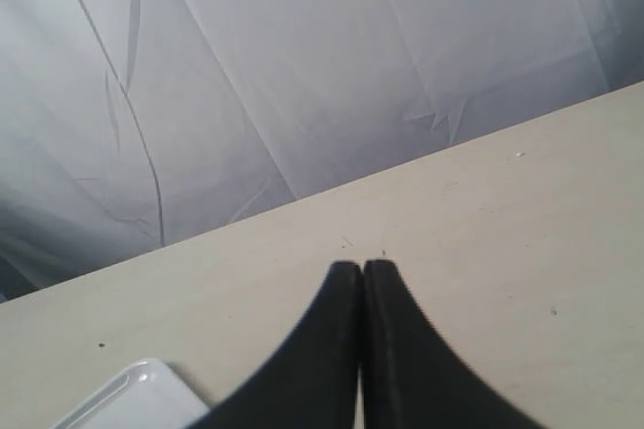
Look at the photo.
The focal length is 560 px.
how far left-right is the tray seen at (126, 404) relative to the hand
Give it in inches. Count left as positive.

7.7

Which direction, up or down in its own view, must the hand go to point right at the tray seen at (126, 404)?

down

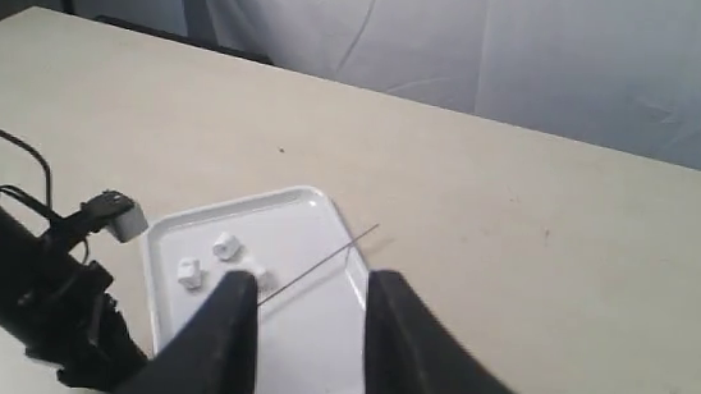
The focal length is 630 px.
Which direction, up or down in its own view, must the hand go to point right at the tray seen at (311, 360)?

down

